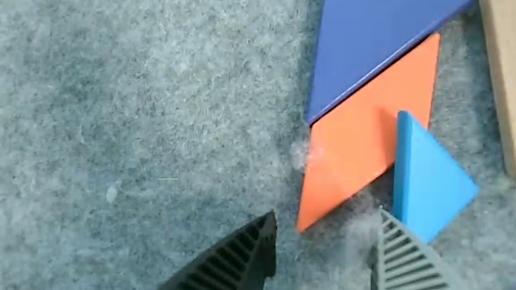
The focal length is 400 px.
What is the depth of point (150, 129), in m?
0.148
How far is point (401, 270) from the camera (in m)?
0.094
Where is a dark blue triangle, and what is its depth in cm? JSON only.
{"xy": [376, 38], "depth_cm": 12.7}
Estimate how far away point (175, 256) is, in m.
0.142
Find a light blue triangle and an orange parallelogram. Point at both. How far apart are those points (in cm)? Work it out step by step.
Light blue triangle: pixel (428, 182), depth: about 11.5 cm
Orange parallelogram: pixel (362, 157), depth: about 12.4 cm
Offset across the image: about 1.8 cm
Depth offset = 12.4 - 11.5 = 0.9 cm
Straight-line distance = sqrt(offset across the image^2 + depth offset^2) = sqrt(1.8^2 + 0.9^2) = 2.0 cm
